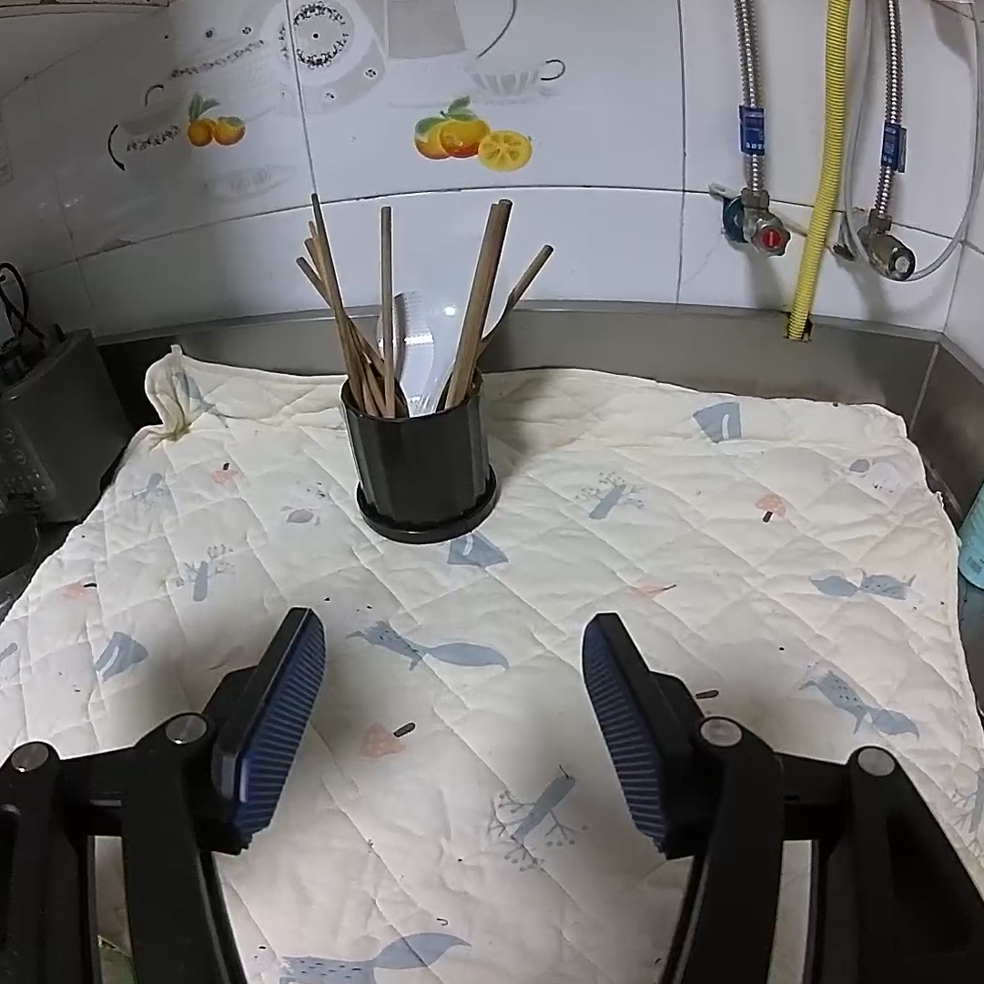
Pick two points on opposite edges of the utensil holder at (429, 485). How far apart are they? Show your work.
True size ~ 9.6 cm
Edges: (357, 469), (487, 449)
Size in the image = sqrt((487 - 357)**2 + (469 - 449)**2) = 132 px
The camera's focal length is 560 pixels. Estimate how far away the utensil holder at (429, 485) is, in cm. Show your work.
Depth = focal length * true size / size in the image = 560 * 9.6 / 132 = 40.7 cm
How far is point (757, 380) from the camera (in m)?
0.475
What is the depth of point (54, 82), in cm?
38.1
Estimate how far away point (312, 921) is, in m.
0.208
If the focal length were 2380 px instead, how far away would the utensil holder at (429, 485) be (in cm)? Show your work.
Depth = focal length * true size / size in the image = 2380 * 9.6 / 132 = 173.1 cm
